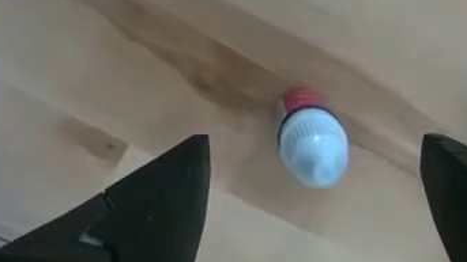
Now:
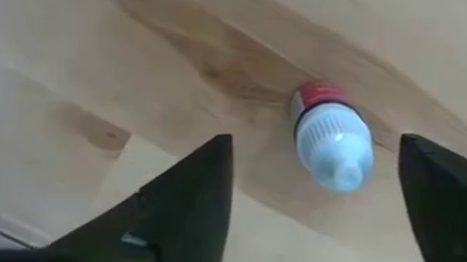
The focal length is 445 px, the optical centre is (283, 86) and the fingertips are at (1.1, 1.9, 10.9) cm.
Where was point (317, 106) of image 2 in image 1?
[298, 111]
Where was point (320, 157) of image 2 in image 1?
[300, 158]
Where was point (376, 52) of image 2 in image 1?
[352, 61]
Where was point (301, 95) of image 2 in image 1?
[284, 102]
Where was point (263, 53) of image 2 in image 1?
[248, 65]
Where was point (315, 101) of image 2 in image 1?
[296, 107]
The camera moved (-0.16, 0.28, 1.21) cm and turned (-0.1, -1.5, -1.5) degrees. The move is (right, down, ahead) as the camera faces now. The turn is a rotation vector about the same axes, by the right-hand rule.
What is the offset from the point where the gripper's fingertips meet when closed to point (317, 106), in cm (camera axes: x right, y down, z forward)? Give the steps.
In image 1: (298, 111)
Lens distortion: small
Without the rotation = (298, 111) rotated by (0.1, 1.5, 1.5) degrees = (309, 111)
Parallax in x = 309 − 317 = -8 px, too small to triangulate
Depth ≈ 10.9 cm
Right of the camera = (x − centre x) × depth / focal length = (317 − 283) × 10.9 / 445 = 0.8 cm
Down from the camera = (y − centre y) × depth / focal length = (106 − 86) × 10.9 / 445 = 0.5 cm
From the fingertips = (right, down, depth) − fingertips = (0.8, 0.5, 10.9) − (1.1, 1.9, 10.9) = (-0.3, -1.4, 0.0) cm
Between the fingers? maybe
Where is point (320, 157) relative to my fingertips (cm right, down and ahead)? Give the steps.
In image 1: (300, 158)
Lens distortion: small
Without the rotation = (300, 158) rotated by (0.1, 1.5, 1.5) degrees = (310, 158)
Parallax in x = 310 − 320 = -10 px
Pixels from centre = 310 − 283 = 27 px
Depth = (focal length × move right − pixels from centre × move ahead) / parallax = (445 × (-0.16) − 27 × 1.21) / (-10) = (-71.2 − 32.67) / (-10) = -103.87 / (-10) = 10.4 cm
Right of the camera = (x − centre x) × depth / focal length = (320 − 283) × 10.4 / 445 = 0.9 cm
Down from the camera = (y − centre y) × depth / focal length = (157 − 86) × 10.4 / 445 = 1.7 cm
From the fingertips = (right, down, depth) − fingertips = (0.9, 1.7, 10.4) − (1.1, 1.9, 10.9) = (-0.2, -0.2, -0.5) cm
Between the fingers? yes
